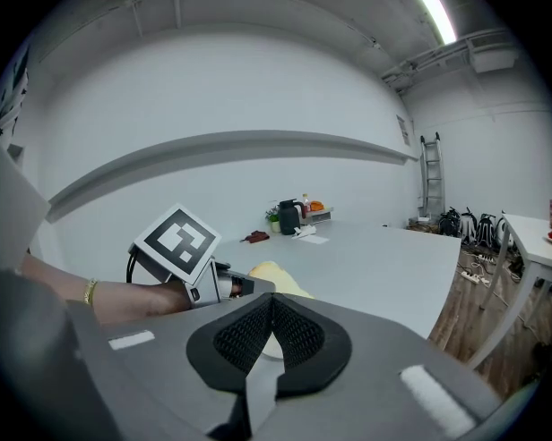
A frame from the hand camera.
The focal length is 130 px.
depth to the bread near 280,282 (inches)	9.0
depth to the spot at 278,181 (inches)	41.1
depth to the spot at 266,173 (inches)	39.7
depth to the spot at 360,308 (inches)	8.8
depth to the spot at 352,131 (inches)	43.5
